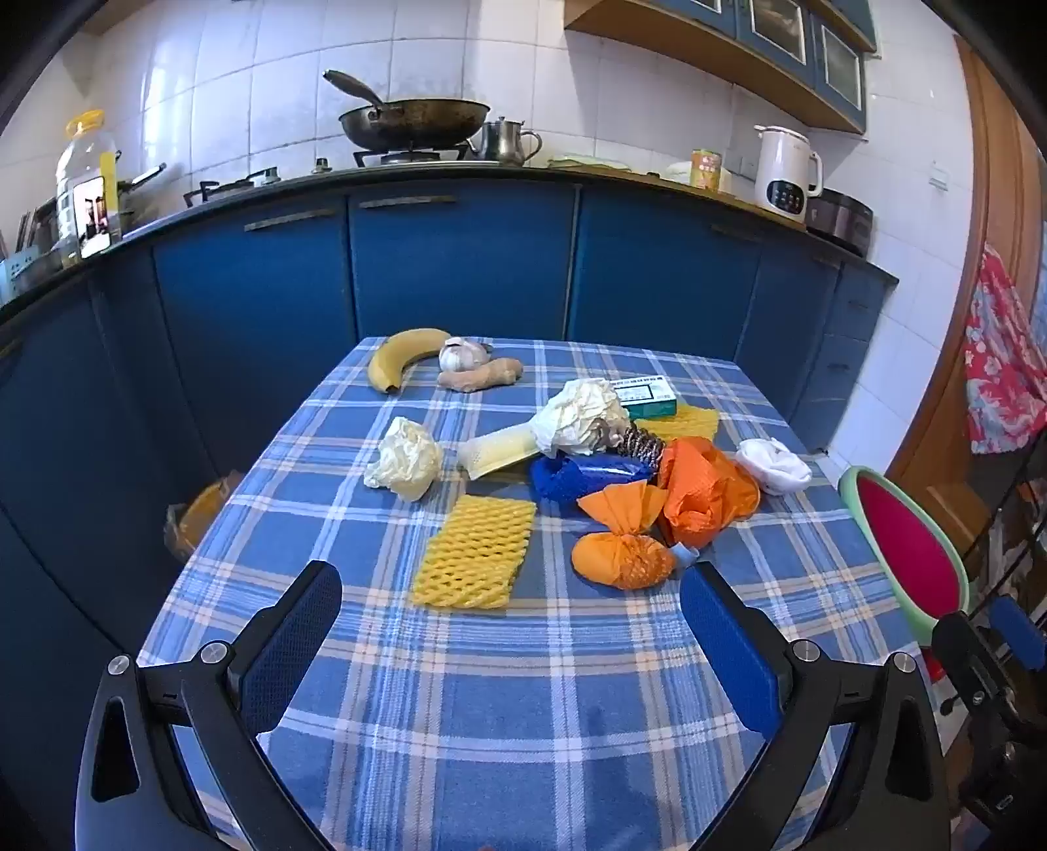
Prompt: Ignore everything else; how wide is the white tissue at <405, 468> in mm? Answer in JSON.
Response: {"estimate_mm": 43}

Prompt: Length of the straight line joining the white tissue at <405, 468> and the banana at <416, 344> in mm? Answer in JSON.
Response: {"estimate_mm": 250}

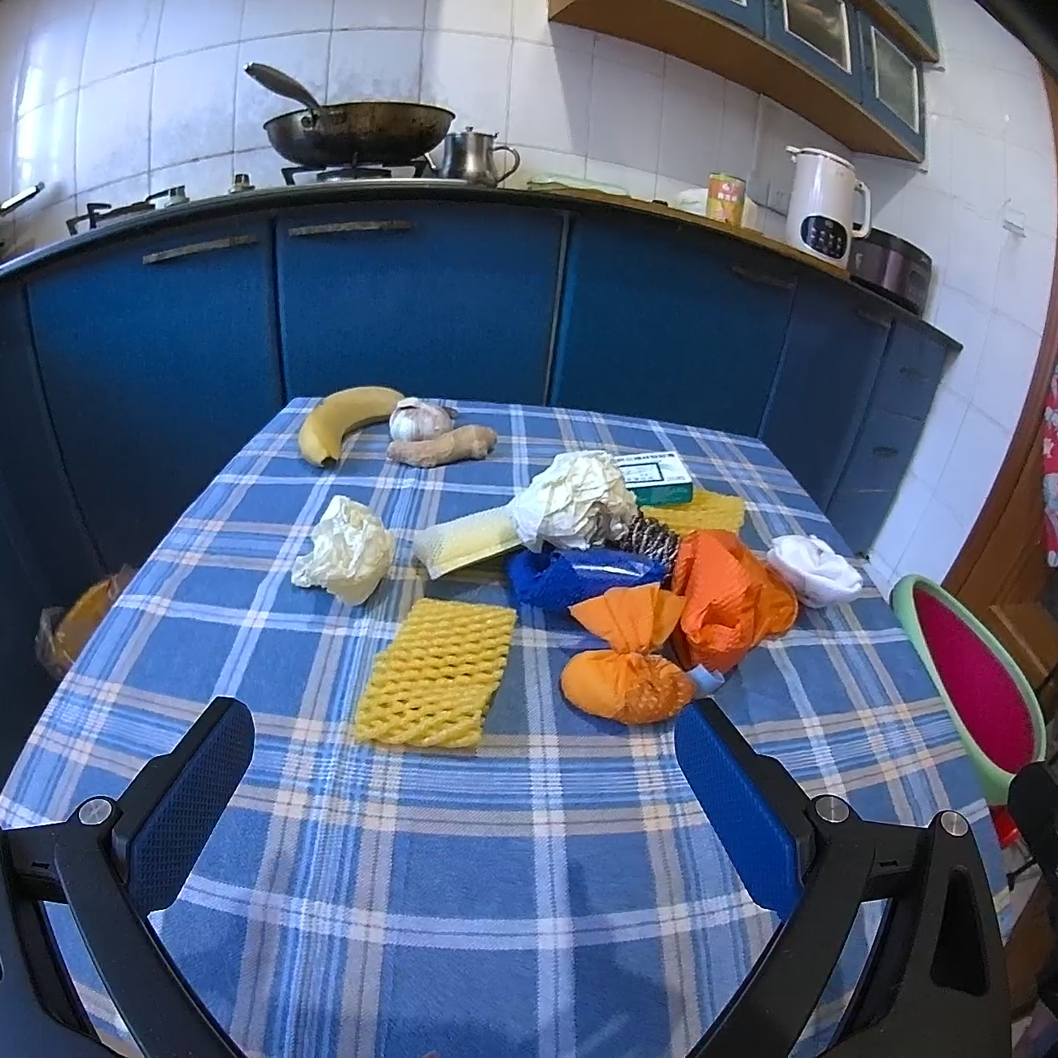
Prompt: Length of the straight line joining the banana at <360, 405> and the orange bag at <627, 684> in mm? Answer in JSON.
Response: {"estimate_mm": 352}

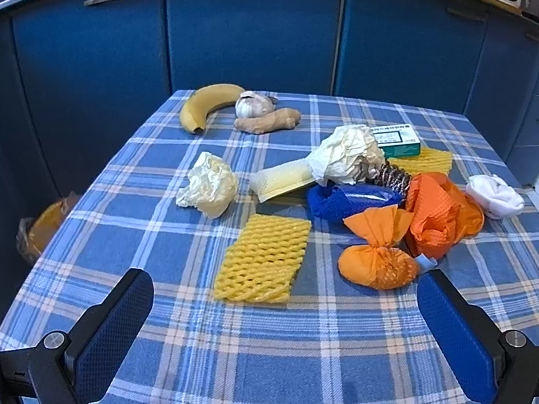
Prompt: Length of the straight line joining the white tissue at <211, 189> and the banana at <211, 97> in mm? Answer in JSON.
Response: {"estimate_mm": 241}

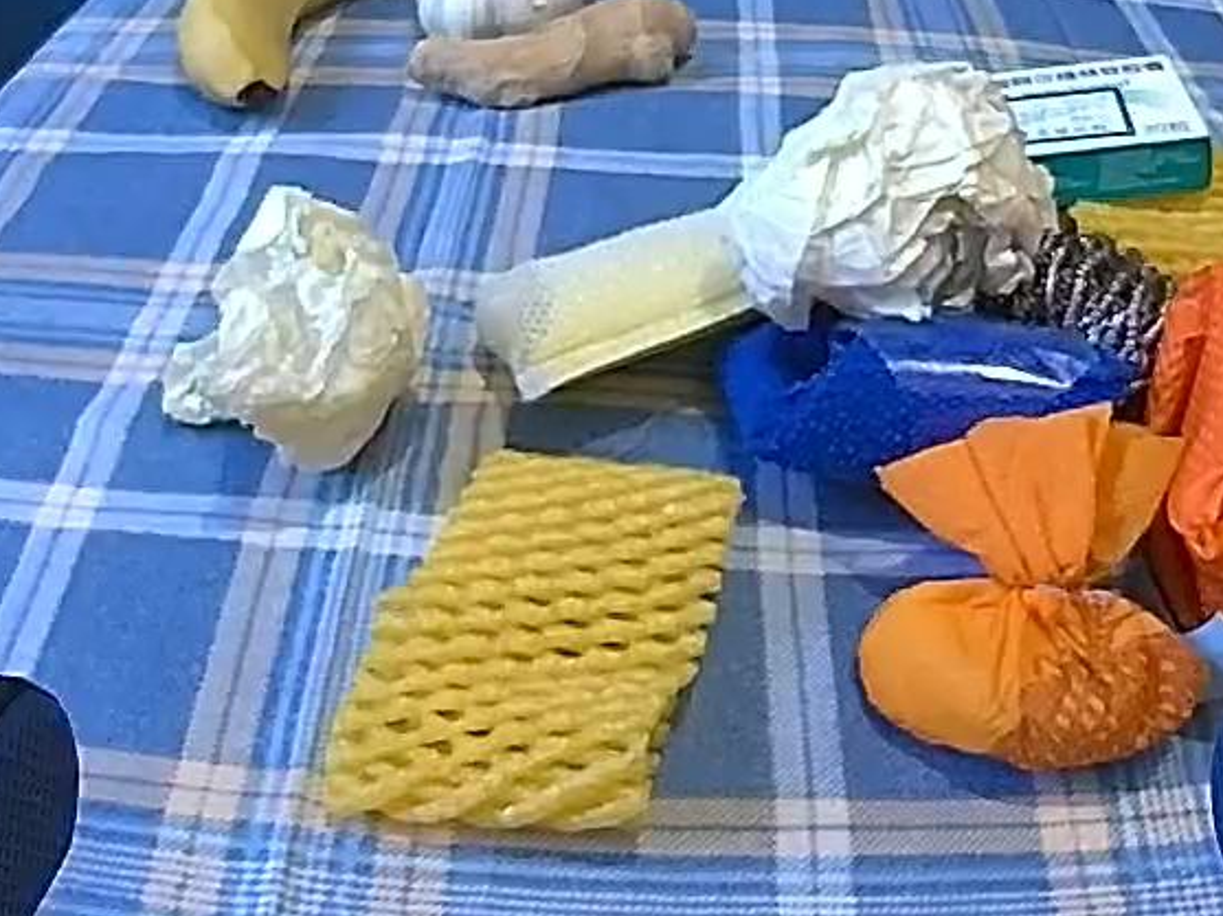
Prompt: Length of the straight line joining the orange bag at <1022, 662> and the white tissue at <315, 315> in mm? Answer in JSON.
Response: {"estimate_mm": 150}

